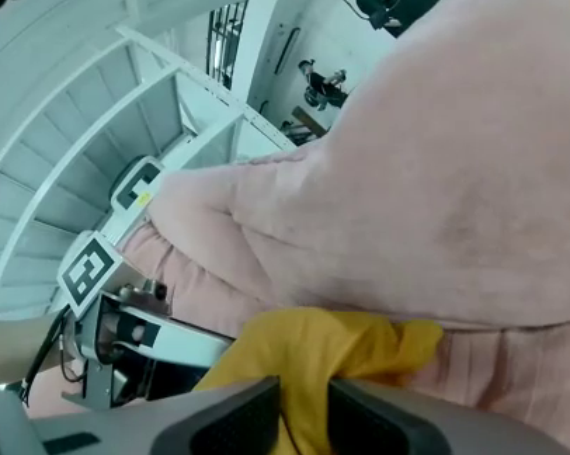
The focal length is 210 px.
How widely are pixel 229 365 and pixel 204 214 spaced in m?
0.29

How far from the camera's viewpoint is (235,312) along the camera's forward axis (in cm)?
32.7

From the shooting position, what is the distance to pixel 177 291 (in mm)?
387

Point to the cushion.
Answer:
(510, 160)

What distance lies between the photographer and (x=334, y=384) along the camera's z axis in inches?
3.25

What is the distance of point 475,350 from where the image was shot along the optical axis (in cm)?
9.0

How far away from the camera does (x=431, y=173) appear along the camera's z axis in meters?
0.08

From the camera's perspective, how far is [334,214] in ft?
0.47

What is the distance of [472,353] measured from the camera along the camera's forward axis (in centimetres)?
9.0

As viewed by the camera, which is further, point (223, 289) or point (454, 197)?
point (223, 289)

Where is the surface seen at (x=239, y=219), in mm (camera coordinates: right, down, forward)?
(-66, -12, 308)

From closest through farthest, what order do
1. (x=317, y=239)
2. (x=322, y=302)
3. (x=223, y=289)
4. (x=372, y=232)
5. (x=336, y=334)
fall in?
(x=336, y=334) → (x=372, y=232) → (x=317, y=239) → (x=322, y=302) → (x=223, y=289)

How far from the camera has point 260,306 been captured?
1.035 ft

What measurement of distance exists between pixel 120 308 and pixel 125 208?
97.6 centimetres

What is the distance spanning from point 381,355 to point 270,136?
106.1 cm

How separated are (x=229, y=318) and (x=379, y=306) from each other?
26.5 cm

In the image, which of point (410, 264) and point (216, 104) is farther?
point (216, 104)

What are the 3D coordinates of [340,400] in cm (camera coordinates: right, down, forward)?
(2.5, 7.9, 7.6)
